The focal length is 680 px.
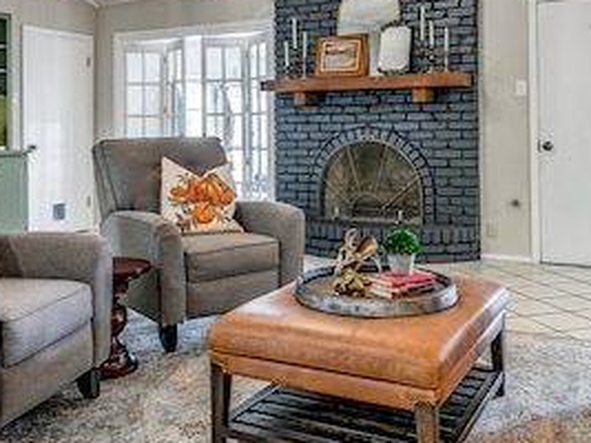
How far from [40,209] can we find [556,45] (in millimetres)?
4300

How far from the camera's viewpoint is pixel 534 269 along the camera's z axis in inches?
180

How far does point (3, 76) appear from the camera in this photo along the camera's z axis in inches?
211

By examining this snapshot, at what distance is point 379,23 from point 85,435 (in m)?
3.64

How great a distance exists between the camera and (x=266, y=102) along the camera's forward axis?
224 inches

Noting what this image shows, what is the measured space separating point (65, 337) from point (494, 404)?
4.74ft

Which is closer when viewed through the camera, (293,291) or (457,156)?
(293,291)

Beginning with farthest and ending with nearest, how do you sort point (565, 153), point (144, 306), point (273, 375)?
point (565, 153)
point (144, 306)
point (273, 375)

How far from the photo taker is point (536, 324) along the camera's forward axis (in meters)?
3.35

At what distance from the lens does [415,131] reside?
488 cm

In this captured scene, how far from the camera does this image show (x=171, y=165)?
3.40 metres

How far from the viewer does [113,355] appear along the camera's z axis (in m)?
2.79

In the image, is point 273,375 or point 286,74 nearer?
point 273,375

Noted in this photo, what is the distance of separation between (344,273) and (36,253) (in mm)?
1107

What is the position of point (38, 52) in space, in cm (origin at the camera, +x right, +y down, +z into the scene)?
(-219, -146, 567)

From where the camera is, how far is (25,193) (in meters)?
5.35

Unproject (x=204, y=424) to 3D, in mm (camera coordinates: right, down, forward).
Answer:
(-289, 635, 2300)

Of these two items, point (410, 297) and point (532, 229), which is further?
point (532, 229)

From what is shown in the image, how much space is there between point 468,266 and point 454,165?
714 millimetres

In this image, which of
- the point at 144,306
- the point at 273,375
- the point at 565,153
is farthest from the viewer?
the point at 565,153

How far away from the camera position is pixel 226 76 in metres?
5.86

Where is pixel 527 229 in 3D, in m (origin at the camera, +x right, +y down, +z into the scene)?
(1.62, 0.04, 4.74)

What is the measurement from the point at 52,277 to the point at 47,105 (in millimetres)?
3805
